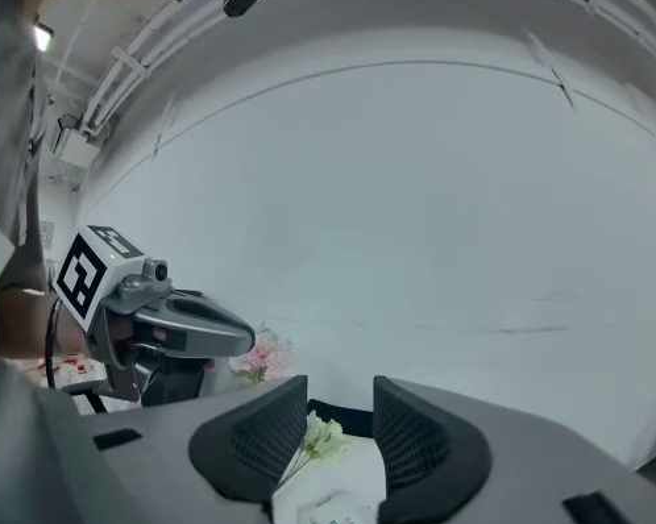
Prompt: What's the depth of the flowers at x=322, y=439 in this frame (centimetres)?
Response: 33.7 centimeters.

Prompt: How far does the flowers at x=322, y=439 sit from point x=289, y=225 (centimetres)?
Response: 60.5 centimeters.

Prompt: What's the as-the-crow-flies distance from point x=171, y=308 to point x=394, y=317 (centimetres)?
Response: 51.3 centimeters.

Prompt: Say the depth of point x=469, y=354. [centimetres]
Response: 44.5 centimeters.

Prompt: Is point x=274, y=357 at a shallower depth than point x=241, y=198? Yes or no?
Response: Yes.

Prompt: how far between point x=469, y=354 and point x=241, y=198
[centimetres]
Response: 93.2 centimeters.

Prompt: What's the distance to point x=481, y=223 from the camera position (centimetres)?
Response: 47.6 centimeters.

